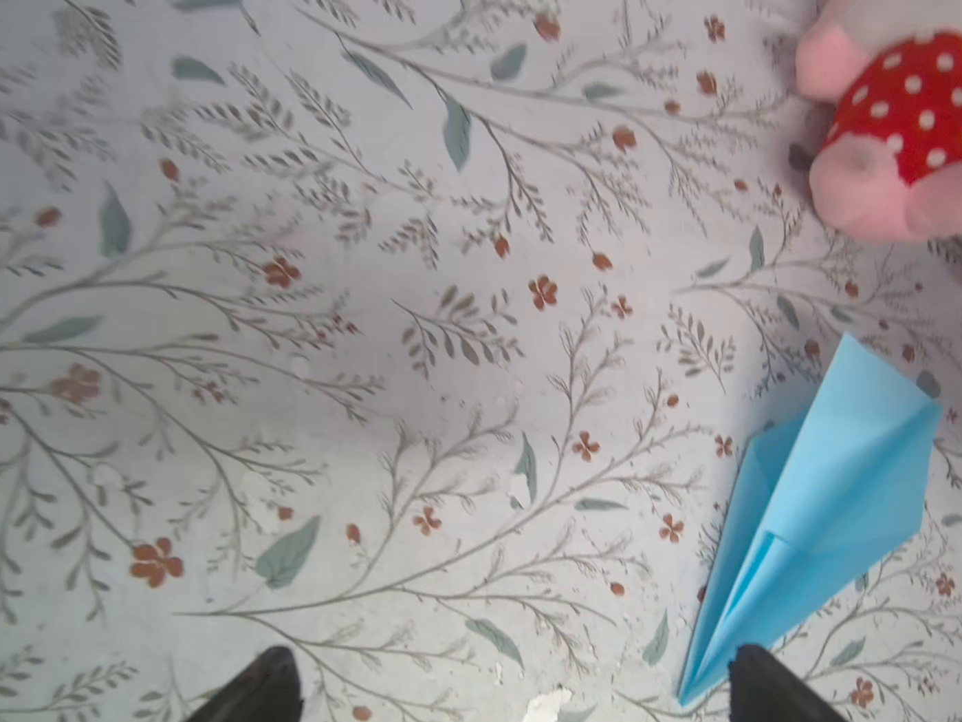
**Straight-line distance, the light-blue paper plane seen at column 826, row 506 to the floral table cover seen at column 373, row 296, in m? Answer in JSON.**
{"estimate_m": 0.249}

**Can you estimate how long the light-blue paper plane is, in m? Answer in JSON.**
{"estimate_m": 0.179}

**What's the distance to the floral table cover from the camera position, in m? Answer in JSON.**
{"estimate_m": 0.223}

